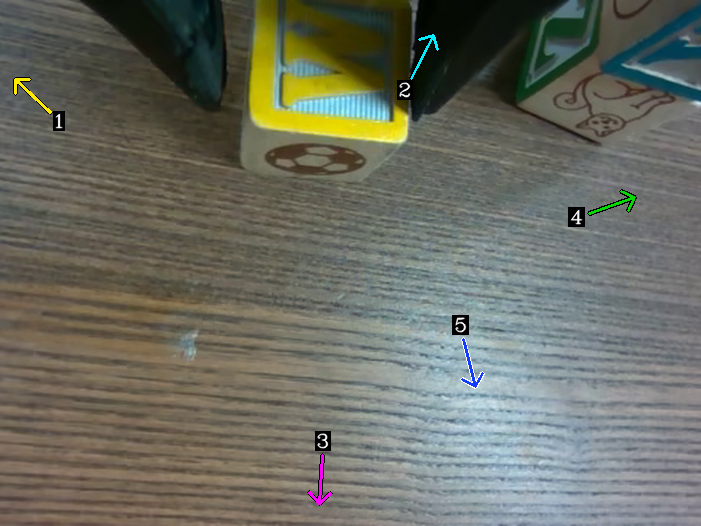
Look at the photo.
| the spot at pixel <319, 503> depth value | 11.2 cm |
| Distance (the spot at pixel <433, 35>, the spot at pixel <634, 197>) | 9.3 cm |
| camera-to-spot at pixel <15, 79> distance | 10.0 cm |
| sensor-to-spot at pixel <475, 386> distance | 12.5 cm |
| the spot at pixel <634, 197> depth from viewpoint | 14.2 cm |
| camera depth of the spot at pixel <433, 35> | 8.1 cm |
